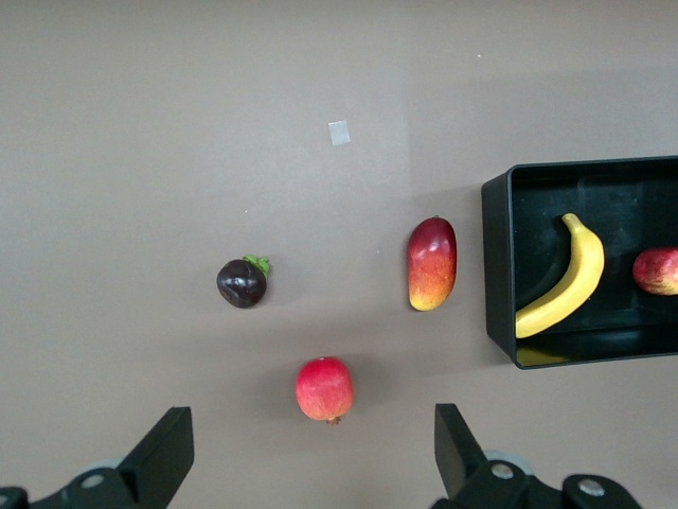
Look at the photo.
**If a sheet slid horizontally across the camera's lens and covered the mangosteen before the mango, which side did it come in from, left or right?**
left

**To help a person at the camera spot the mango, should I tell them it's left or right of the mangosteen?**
right

